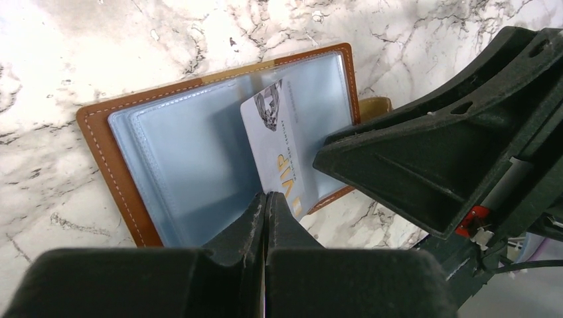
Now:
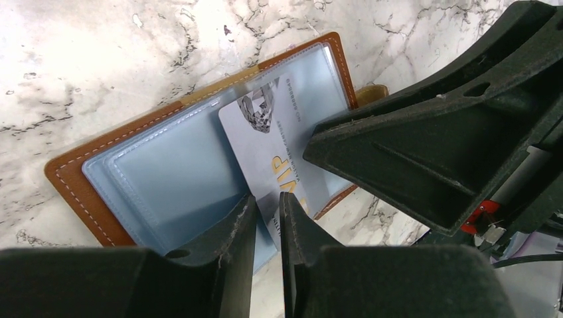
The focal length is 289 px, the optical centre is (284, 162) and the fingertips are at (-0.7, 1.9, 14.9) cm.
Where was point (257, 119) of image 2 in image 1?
[267, 117]
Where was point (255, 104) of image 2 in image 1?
[266, 102]
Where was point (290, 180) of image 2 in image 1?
[289, 179]
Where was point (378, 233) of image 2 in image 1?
[378, 232]
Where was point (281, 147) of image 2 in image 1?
[283, 146]
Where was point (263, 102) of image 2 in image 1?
[272, 101]
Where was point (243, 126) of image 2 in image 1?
[258, 123]
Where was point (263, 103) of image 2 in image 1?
[272, 101]
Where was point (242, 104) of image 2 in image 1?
[257, 101]
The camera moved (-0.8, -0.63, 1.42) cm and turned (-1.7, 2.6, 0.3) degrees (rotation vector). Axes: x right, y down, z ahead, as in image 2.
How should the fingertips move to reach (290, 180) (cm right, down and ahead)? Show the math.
Same point in image 1: (289, 179)
Lens distortion: small
Corrected for the turn = (289, 179) rotated by (1.7, -2.6, -0.3) degrees = (276, 170)
Disparity in x = 276 - 290 = -14 px
Pixels from centre = 276 - 284 = -8 px
Depth = (focal length * move right - pixels from centre * move ahead) / disparity = (289 * (-0.8) - (-8) * 1.42) / (-14) = (-231.2 - (-11.36)) / (-14) = -219.84 / (-14) = 15.7 cm
Right of the camera = (x - centre x) * depth / focal length = (290 - 284) * 15.7 / 289 = 0.3 cm
Down from the camera = (y - centre y) * depth / focal length = (180 - 162) * 15.7 / 289 = 1.0 cm
From the fingertips = (right, down, depth) - fingertips = (0.3, 1.0, 15.7) - (-0.7, 1.9, 14.9) = (1.0, -0.9, 0.8) cm
Between the fingers? maybe
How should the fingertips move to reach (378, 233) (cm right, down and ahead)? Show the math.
Same point in image 1: (378, 232)
Lens distortion: small
Corrected for the turn = (378, 232) rotated by (1.7, -2.6, -0.3) degrees = (363, 222)
Disparity in x = 363 - 378 = -15 px
Pixels from centre = 363 - 284 = 79 px
Depth = (focal length * move right - pixels from centre * move ahead) / disparity = (289 * (-0.8) - 79 * 1.42) / (-15) = (-231.2 - 112.18) / (-15) = -343.38 / (-15) = 22.9 cm
Right of the camera = (x - centre x) * depth / focal length = (378 - 284) * 22.9 / 289 = 7.4 cm
Down from the camera = (y - centre y) * depth / focal length = (233 - 162) * 22.9 / 289 = 5.6 cm
From the fingertips = (right, down, depth) - fingertips = (7.4, 5.6, 22.9) - (-0.7, 1.9, 14.9) = (8.1, 3.7, 8.0) cm
Between the fingers? no
